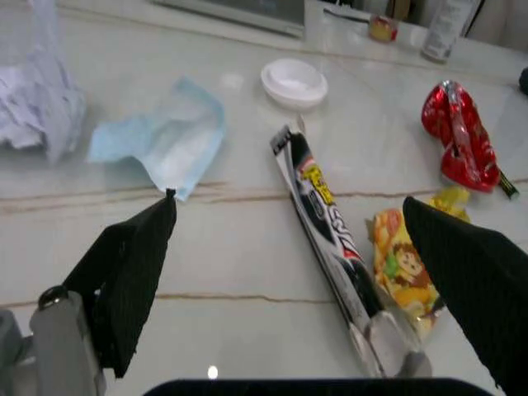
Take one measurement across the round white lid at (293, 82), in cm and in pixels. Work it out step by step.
True span ≈ 9.2 cm
Endpoints: (269, 62), (318, 103)
Span in pixels = √((318 - 269)² + (103 - 62)²) = 64 px
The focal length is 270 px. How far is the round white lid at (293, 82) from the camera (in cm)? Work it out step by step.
Distance = focal length · true span / span in pixels = 270 · 9.2 / 64 = 38.8 cm
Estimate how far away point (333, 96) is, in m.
0.40
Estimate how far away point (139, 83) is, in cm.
34.5
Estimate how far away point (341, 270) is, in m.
0.19
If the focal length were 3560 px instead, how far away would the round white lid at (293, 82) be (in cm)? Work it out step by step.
Distance = focal length · true span / span in pixels = 3560 · 9.2 / 64 = 511.7 cm
